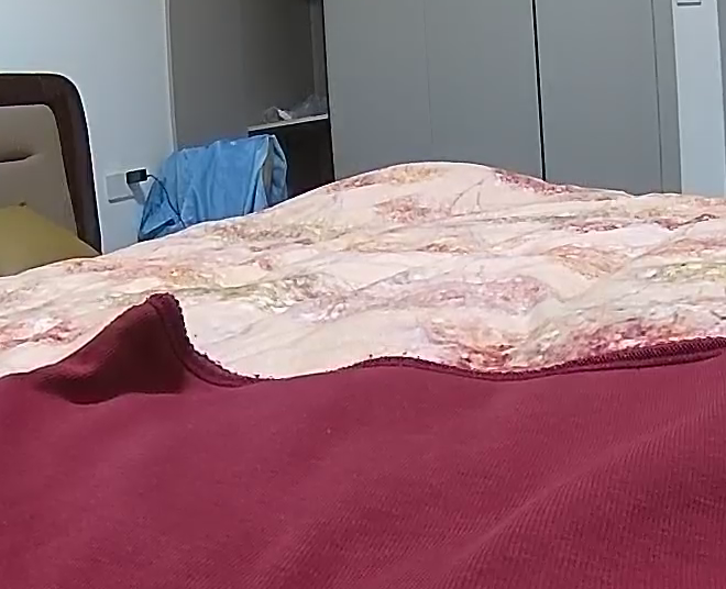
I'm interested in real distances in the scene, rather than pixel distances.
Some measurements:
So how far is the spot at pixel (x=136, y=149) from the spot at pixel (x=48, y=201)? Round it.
Looks like 0.74 meters.
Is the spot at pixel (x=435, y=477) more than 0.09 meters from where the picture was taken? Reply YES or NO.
YES
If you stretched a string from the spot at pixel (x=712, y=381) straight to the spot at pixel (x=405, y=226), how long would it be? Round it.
~1.12 meters
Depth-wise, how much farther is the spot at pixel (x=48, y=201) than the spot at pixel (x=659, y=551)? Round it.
2.01 meters behind.
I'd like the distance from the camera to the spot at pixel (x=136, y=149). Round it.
Looks like 2.86 meters.
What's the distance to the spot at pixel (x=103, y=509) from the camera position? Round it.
Estimated at 0.22 meters.
